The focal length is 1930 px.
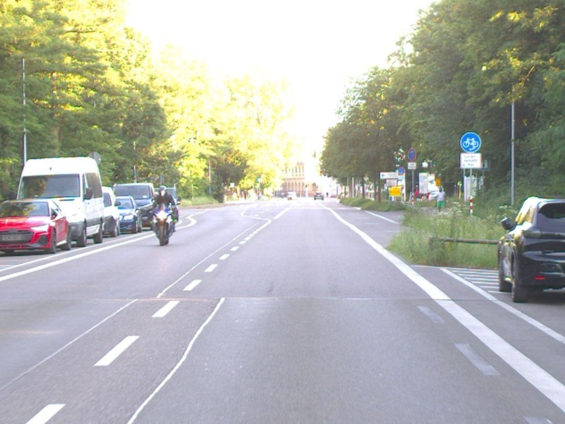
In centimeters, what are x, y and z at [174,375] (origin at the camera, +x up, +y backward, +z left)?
(-131, -1559, 87)

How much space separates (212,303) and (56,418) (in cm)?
1192

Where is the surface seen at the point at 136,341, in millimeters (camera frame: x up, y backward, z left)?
(-1235, -18655, 1399)

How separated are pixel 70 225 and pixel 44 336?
29381mm

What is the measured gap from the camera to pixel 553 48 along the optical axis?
75.8m

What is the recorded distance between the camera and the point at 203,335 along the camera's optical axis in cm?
1956

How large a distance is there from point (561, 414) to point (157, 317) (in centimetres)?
965

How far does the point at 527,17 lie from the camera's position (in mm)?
72818

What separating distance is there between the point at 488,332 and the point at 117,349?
14.7ft

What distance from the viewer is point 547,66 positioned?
76.7 metres

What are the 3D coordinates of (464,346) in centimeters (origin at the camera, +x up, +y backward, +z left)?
(-128, -1842, -173)

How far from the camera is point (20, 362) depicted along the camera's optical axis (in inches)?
677

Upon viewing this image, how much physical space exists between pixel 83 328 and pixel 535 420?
8829mm

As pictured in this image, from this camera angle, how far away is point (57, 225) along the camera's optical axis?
4886 centimetres

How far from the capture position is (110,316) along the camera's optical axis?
22608 millimetres

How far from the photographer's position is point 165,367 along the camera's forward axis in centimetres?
1613

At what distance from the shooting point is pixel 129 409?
520 inches
